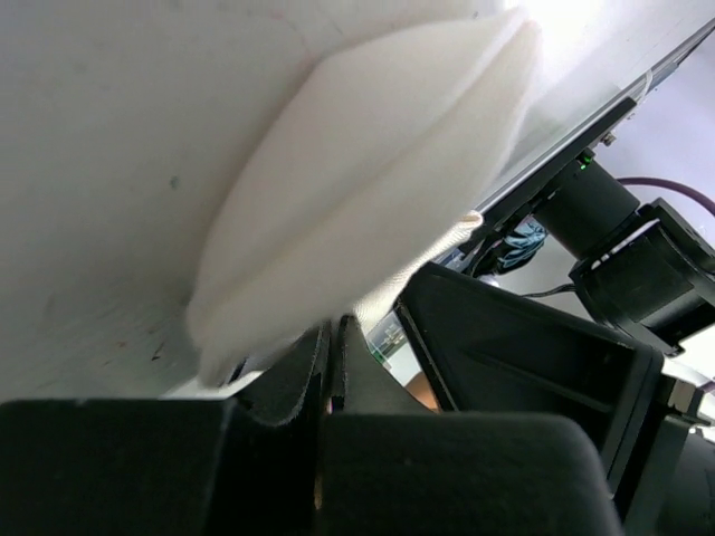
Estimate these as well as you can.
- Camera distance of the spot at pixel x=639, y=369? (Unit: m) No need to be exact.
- Approx. 0.14 m.
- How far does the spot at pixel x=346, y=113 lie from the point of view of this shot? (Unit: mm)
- Approx. 86 mm.
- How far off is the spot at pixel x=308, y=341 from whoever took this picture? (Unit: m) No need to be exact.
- Approx. 0.11 m.
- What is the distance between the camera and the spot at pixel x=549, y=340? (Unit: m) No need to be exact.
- Approx. 0.15 m.
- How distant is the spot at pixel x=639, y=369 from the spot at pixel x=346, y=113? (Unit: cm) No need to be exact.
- Approx. 12 cm.
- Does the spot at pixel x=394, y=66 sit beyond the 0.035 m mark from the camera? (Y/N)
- Y.
